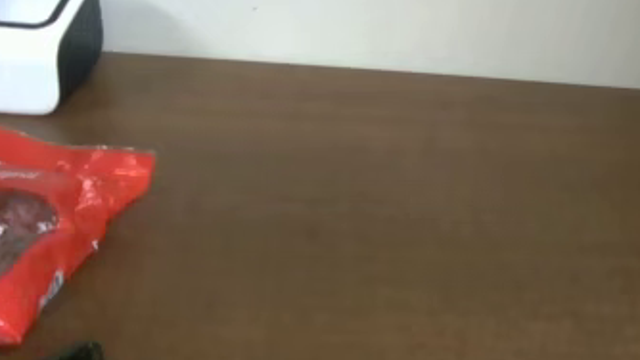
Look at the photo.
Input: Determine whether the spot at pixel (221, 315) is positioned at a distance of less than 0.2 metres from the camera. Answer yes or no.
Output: no
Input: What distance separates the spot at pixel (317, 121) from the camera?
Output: roughly 0.529 metres
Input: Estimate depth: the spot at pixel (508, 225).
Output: roughly 0.409 metres
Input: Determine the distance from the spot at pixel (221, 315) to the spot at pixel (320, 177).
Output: roughly 0.147 metres
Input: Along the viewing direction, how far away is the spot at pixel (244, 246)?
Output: roughly 0.387 metres
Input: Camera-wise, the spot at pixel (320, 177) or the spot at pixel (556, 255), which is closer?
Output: the spot at pixel (556, 255)
